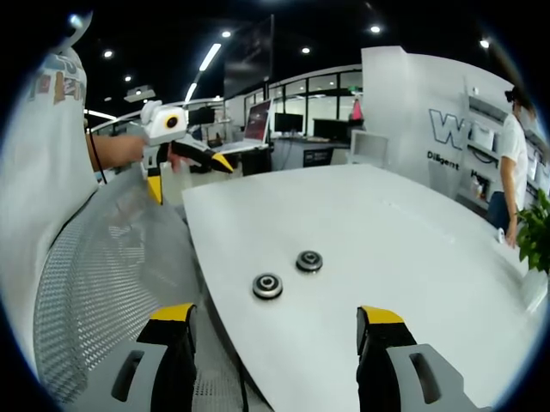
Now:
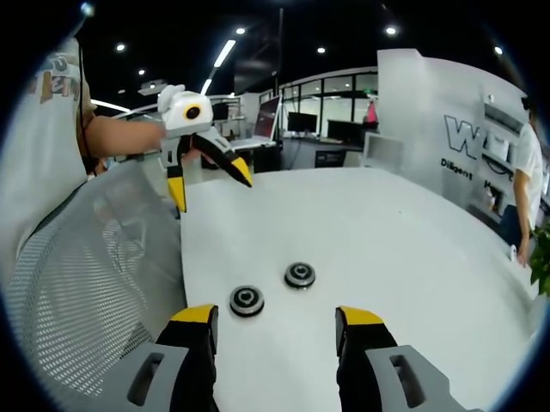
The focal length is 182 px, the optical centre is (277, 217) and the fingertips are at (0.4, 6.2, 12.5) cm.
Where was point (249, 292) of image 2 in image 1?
[270, 278]
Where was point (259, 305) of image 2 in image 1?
[279, 288]
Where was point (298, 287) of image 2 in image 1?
[309, 271]
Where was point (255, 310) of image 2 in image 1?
[276, 293]
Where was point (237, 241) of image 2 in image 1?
[247, 236]
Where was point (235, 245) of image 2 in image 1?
[246, 239]
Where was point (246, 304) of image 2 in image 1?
[268, 288]
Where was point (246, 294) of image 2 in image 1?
[267, 280]
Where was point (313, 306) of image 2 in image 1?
[325, 289]
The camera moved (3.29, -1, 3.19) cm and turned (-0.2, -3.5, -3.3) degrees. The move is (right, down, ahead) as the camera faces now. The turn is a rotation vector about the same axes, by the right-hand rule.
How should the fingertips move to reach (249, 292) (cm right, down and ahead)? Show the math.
Same point in image 1: (270, 278)
Lens distortion: small
Without the rotation = (270, 278) rotated by (0.2, 3.5, 3.3) degrees = (278, 277)
Disparity in x = 278 - 249 = 29 px
Pixels from centre = 278 - 277 = 1 px
Depth = (focal length * move right - pixels from centre * move ahead) / disparity = (182 * 3.29 - 1 * 3.19) / 29 = (598.78 - 3.19) / 29 = 595.59 / 29 = 20.5 cm
Right of the camera: about -3.3 cm
Down from the camera: about 9.0 cm
Offset = (right, down, depth) - fingertips = (-3.3, 9.0, 20.5) - (0.4, 6.2, 12.5) = (-3.7, 2.8, 8.0) cm
Between the fingers? no
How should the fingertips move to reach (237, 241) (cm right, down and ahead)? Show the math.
Same point in image 1: (247, 236)
Lens distortion: small
Without the rotation = (247, 236) rotated by (0.2, 3.5, 3.3) degrees = (257, 234)
Disparity in x = 257 - 237 = 20 px
Pixels from centre = 257 - 277 = -20 px
Depth = (focal length * move right - pixels from centre * move ahead) / disparity = (182 * 3.29 - (-20) * 3.19) / 20 = (598.78 - (-63.8)) / 20 = 662.58 / 20 = 33.1 cm
Right of the camera = (x - centre x) * depth / focal length = (237 - 277) * 33.1 / 182 = -7.3 cm
Down from the camera = (y - centre y) * depth / focal length = (241 - 217) * 33.1 / 182 = 4.4 cm
Offset = (right, down, depth) - fingertips = (-7.3, 4.4, 33.1) - (0.4, 6.2, 12.5) = (-7.7, -1.8, 20.6) cm
Between the fingers? no
